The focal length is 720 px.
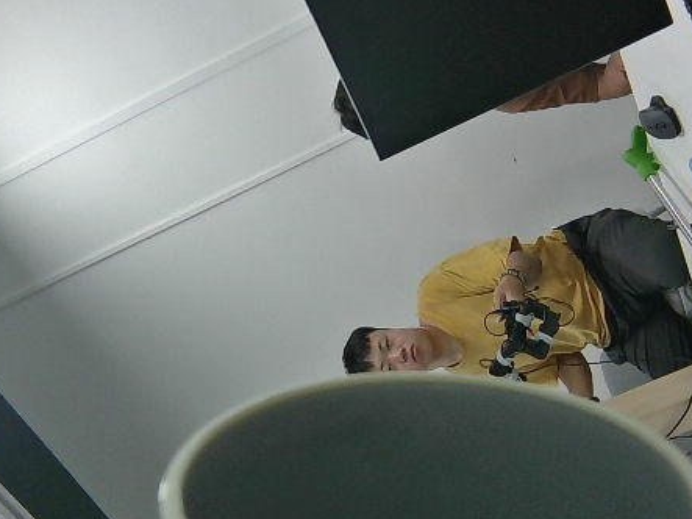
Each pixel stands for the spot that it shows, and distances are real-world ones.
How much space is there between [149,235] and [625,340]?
1.750 m

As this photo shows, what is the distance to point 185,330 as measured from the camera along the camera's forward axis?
2.966 m

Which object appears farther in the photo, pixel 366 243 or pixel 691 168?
pixel 366 243

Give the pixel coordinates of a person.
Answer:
[495, 311]

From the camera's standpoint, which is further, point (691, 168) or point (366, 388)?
point (691, 168)

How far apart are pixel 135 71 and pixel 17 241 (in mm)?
815

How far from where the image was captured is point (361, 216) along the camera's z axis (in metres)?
2.801

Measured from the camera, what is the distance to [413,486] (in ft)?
0.507

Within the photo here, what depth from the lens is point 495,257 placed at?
6.958 feet

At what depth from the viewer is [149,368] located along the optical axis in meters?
3.031

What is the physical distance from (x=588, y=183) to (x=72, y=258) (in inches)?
79.48

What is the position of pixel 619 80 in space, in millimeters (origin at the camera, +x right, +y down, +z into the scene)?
(614, -402, 1604)

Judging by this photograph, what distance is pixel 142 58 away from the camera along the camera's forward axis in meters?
2.511

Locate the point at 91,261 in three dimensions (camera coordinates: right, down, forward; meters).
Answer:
(-0.985, 0.009, 2.805)

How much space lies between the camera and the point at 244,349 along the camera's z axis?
302.0 centimetres

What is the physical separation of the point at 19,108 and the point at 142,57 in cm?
48.4

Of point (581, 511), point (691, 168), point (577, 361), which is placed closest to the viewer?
point (581, 511)

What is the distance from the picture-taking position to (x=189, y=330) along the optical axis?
116.84 inches
